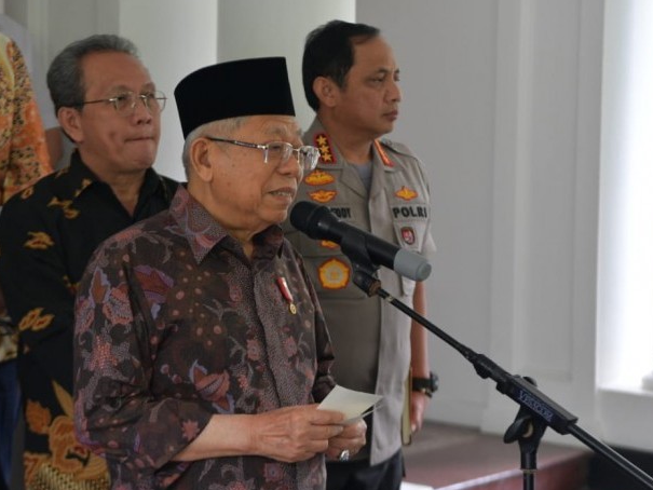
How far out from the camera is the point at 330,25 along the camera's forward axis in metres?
5.78

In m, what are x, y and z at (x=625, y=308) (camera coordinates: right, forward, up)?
(1.36, 10.60, -0.29)

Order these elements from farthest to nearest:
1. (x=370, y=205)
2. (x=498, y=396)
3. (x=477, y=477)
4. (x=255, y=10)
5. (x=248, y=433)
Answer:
(x=498, y=396) → (x=477, y=477) → (x=255, y=10) → (x=370, y=205) → (x=248, y=433)

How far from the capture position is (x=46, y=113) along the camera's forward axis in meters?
7.01

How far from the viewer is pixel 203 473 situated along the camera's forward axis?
371 cm

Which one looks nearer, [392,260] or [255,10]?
[392,260]

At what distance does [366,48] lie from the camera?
5738 millimetres

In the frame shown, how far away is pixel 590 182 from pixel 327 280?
5.09m

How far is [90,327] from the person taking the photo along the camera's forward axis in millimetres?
3681

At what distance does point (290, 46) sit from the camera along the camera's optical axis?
6.88 meters

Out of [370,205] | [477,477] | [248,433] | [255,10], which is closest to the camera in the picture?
[248,433]

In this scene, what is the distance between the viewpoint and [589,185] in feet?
34.3

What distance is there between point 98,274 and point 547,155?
7141 mm

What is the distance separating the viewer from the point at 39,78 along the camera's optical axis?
6.91 meters

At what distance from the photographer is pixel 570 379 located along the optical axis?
1059cm

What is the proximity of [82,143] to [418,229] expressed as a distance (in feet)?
3.50

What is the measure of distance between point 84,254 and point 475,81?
648 cm

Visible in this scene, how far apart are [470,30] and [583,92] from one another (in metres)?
0.90

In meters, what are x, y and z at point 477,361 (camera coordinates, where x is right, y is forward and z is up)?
(0.26, 4.05, -0.20)

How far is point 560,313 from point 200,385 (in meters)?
7.07

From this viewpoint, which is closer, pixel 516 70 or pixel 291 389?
pixel 291 389

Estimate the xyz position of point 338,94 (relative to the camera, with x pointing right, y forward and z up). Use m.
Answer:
(0.03, 5.70, 0.37)

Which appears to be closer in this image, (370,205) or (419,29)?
(370,205)
